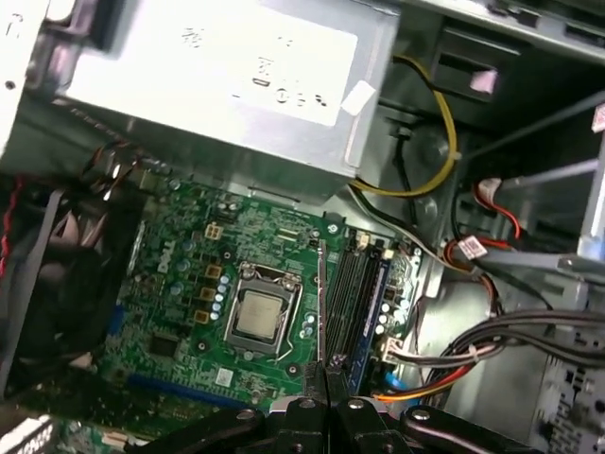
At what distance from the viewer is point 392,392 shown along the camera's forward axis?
269 mm

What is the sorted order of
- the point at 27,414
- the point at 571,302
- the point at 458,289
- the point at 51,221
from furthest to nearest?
the point at 458,289, the point at 571,302, the point at 27,414, the point at 51,221

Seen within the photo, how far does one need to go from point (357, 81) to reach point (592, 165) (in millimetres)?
122

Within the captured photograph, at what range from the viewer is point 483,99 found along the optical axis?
172 millimetres

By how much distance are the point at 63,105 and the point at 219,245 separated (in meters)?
0.153

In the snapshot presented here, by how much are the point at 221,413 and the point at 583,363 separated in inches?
8.53

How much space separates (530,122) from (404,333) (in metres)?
0.185

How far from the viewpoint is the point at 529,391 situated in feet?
1.095

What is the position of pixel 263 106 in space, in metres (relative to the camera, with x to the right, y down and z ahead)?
(-0.017, -0.055, 0.163)

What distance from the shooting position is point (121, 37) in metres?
0.161

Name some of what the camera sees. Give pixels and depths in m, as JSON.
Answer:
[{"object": "green motherboard", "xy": [184, 248], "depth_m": 0.293}, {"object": "grey power supply", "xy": [237, 85], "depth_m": 0.163}, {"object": "CPU socket", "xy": [257, 315], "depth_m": 0.296}]

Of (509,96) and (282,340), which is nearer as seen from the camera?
(509,96)

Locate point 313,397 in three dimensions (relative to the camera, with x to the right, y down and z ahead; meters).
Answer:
(0.004, 0.052, 0.117)

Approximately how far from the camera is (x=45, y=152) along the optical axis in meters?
0.190

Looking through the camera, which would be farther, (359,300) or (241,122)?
(359,300)

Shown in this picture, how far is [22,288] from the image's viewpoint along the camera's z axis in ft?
0.504

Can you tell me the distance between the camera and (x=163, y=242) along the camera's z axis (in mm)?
300

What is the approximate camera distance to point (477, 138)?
1.047 feet
